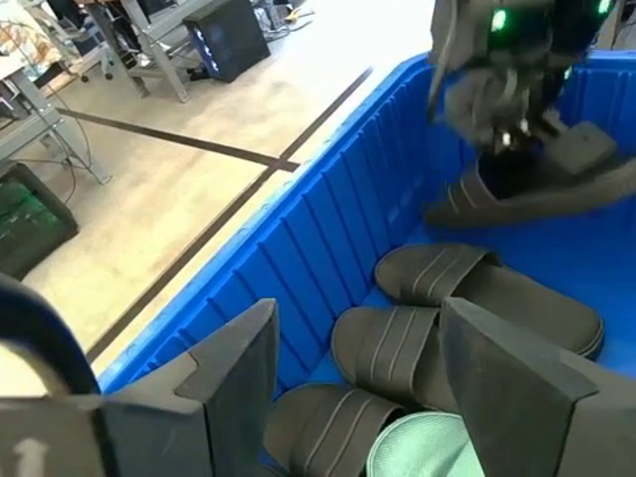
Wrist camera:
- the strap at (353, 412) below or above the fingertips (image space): below
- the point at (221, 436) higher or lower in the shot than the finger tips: lower
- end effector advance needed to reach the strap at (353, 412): 203 millimetres
